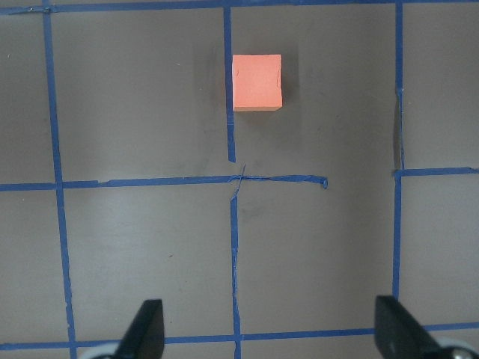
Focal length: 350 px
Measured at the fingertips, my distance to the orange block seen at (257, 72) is thirty-three centimetres.
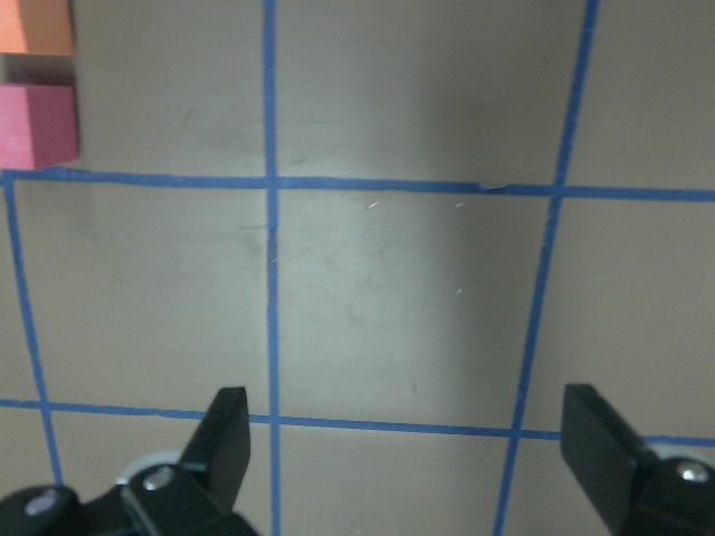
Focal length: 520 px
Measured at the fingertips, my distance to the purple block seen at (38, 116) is thirty-eight centimetres.
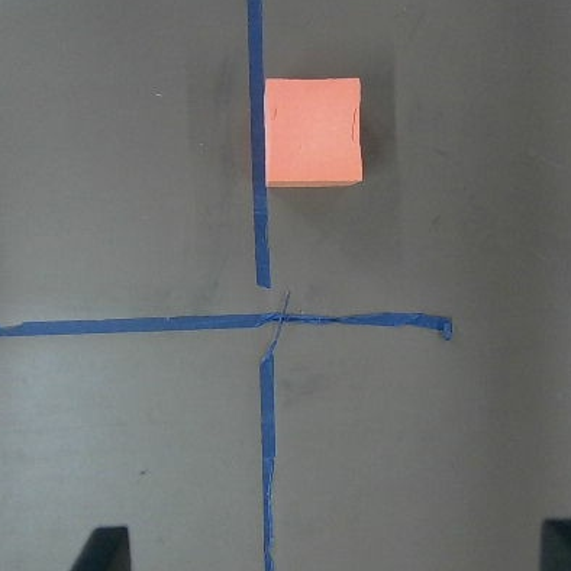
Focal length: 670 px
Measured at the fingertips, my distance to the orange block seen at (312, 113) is thirty-one centimetres.
